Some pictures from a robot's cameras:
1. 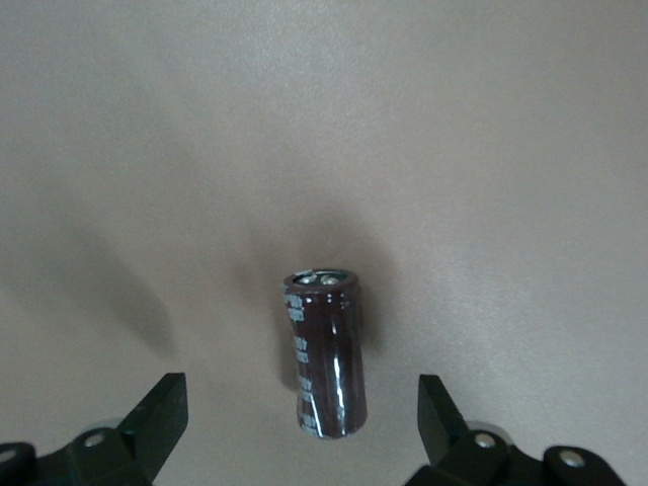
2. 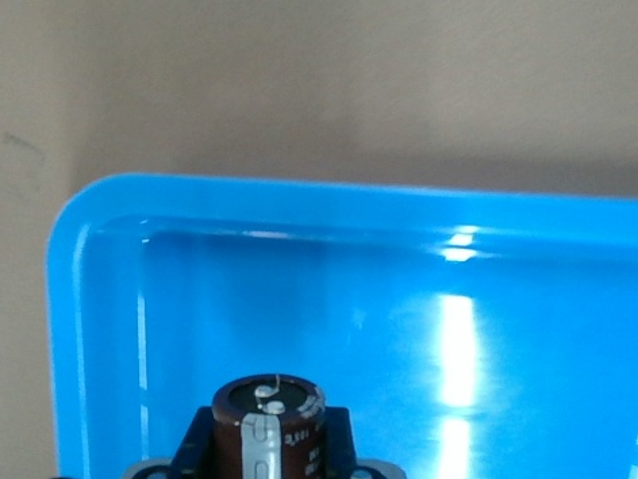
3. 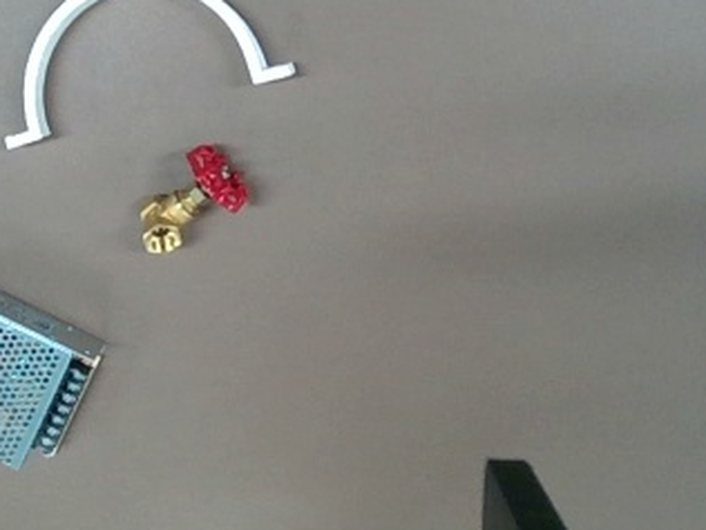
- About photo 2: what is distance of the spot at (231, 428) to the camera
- Maybe 12.2 centimetres.
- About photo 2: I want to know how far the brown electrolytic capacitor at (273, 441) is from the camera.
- Its depth is about 11.9 centimetres.
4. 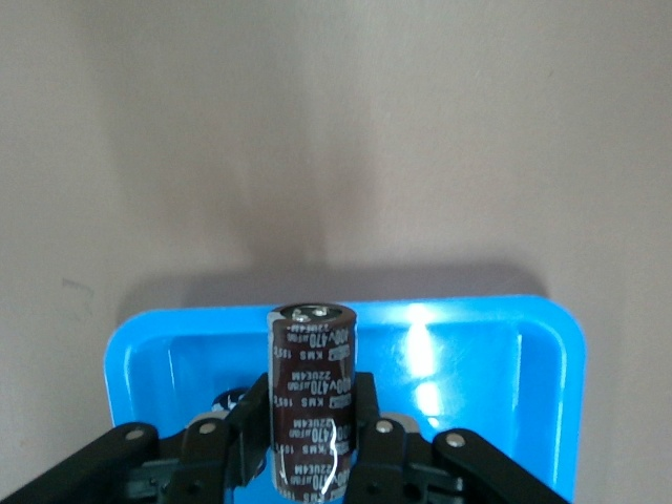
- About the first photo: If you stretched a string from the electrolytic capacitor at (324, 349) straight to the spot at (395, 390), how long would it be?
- About 5.6 centimetres apart.
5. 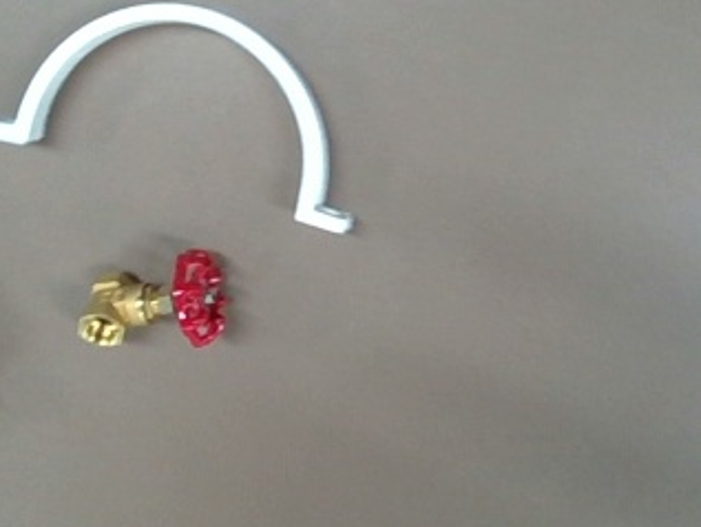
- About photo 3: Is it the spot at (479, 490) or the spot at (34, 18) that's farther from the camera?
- The spot at (479, 490) is further.
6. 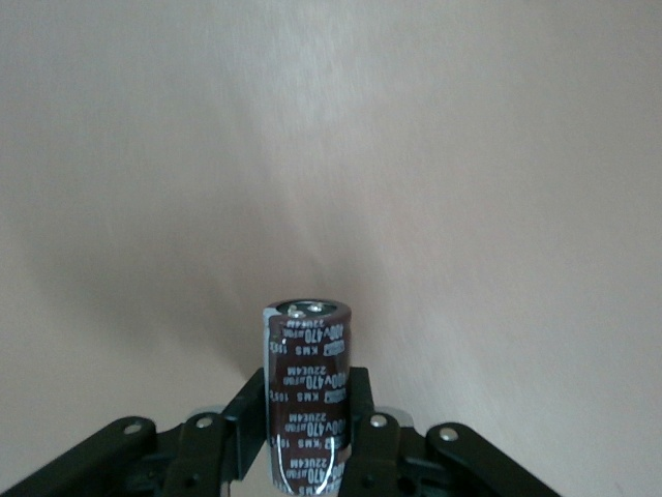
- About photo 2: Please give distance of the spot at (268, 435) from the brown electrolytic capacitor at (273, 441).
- About 0.2 centimetres apart.
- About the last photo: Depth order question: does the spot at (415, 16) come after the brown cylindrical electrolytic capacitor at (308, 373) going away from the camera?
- Yes.
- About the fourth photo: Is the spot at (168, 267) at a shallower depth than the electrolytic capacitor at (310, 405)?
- No.
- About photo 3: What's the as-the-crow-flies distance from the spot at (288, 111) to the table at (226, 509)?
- Roughly 29.8 centimetres in a straight line.
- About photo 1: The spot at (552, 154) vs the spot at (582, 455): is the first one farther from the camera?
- Yes.
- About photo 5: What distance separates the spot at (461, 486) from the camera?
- It's roughly 50.0 centimetres from the lens.
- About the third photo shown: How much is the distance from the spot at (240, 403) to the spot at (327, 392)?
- approx 6.4 centimetres
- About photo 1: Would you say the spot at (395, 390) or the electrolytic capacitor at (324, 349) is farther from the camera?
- The spot at (395, 390).
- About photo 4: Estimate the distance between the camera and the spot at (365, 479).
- Close to 8.9 centimetres.
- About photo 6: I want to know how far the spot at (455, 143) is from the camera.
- Somewhere near 16.6 centimetres.
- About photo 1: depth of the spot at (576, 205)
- I'd say 16.6 centimetres.
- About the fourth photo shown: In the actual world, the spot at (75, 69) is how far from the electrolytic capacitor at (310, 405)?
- Just about 22.0 centimetres.
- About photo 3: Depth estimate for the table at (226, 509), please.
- It's 65.5 centimetres away.
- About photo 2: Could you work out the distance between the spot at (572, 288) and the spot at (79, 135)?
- About 20.4 centimetres, straight-line.
